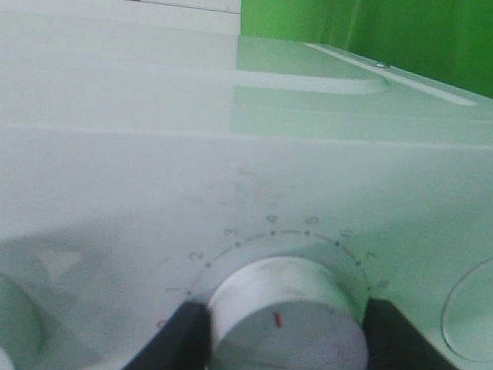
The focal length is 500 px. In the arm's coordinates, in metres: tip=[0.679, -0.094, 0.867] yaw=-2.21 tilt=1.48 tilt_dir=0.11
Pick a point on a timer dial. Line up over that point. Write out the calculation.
Timer dial: at (291, 358)
Going straight down, the gripper lands at: (280, 343)
Gap right in the picture ~ 0.013 m
Gap up in the picture ~ -0.006 m
Picture right, in the arm's axes = (cos(yaw), sin(yaw)) = (cos(-2.21), sin(-2.21)) = (-0.597, -0.803)
Picture up, in the arm's axes = (-sin(yaw), cos(yaw)) = (0.803, -0.597)
Move = gap right * picture right + gap up * picture up = 0.013 * (-0.597, -0.803) + (-0.006) * (0.803, -0.597) = (-0.013, -0.007) m
New position = tip + move = (0.679, -0.094) + (-0.013, -0.007) = (0.666, -0.101) m
Length of the move = sqrt((-0.013)**2 + (-0.007)**2) = 0.015 m
Lined up already (within 0.02 m)? 0.015 < 0.02, so yes
